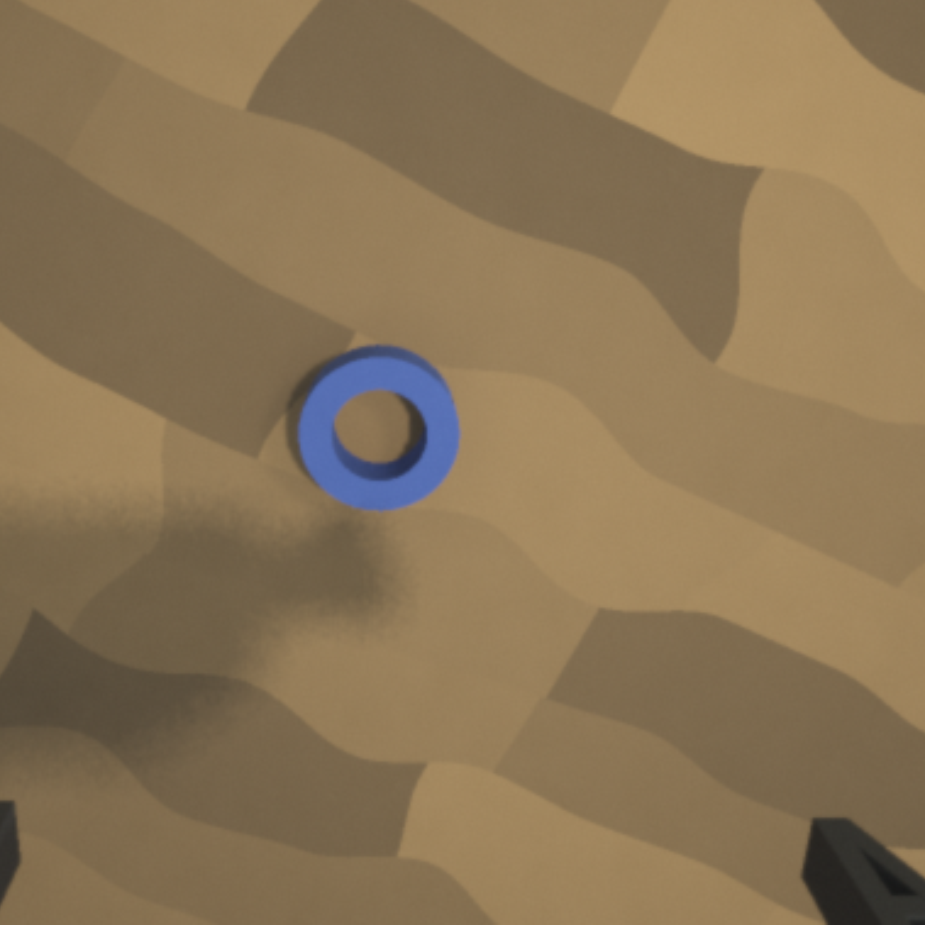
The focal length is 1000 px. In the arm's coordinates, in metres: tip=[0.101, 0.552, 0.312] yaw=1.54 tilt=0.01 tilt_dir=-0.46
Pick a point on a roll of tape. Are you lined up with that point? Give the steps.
Roll of tape: at (374, 477)
Going straight down, the gripper lands at: (393, 397)
Gap right in the picture ~ -0.005 m
Gap up in the picture ~ -0.024 m
Picture right, in the arm's axes = (cos(yaw), sin(yaw)) = (cos(1.54), sin(1.54)) = (0.031, 1.000)
Picture up, in the arm's axes = (-sin(yaw), cos(yaw)) = (-1.000, 0.031)
Move = gap right * picture right + gap up * picture up = -0.005 * (0.031, 1.000) + (-0.024) * (-1.000, 0.031) = (0.024, -0.006) m
Goal = tip + move = (0.101, 0.552) + (0.024, -0.006) = (0.125, 0.546) m
Length of the move = sqrt(0.024**2 + (-0.006)**2) = 0.025 m
Lined up (within 0.02 m)? 0.025 >= 0.02, so no
